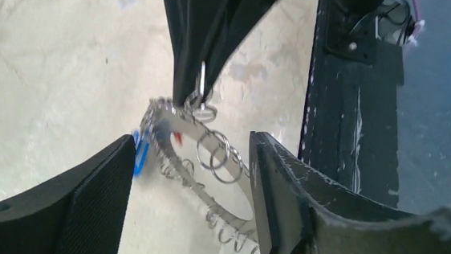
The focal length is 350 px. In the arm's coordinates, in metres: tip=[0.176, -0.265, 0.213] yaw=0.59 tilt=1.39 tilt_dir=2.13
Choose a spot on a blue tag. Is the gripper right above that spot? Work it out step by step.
Blue tag: pixel (144, 154)
Where the gripper would land: (171, 219)
Error right in the image: about -0.030 m
Error up in the image: about 0.057 m
Image right, in the arm's axes = (cos(yaw), sin(yaw)) = (cos(0.59), sin(0.59)) = (0.831, 0.556)
Image up, in the arm's axes = (-sin(yaw), cos(yaw)) = (-0.556, 0.831)
Move = error right * image right + error up * image up = -0.030 * (0.831, 0.556) + 0.057 * (-0.556, 0.831) = (-0.057, 0.031) m
Goal = tip + move = (0.176, -0.265) + (-0.057, 0.031) = (0.119, -0.234) m
Length of the move = sqrt((-0.057)^2 + 0.031^2) = 0.065 m
Lined up (within 0.02 m)? 0.065 >= 0.02, so no
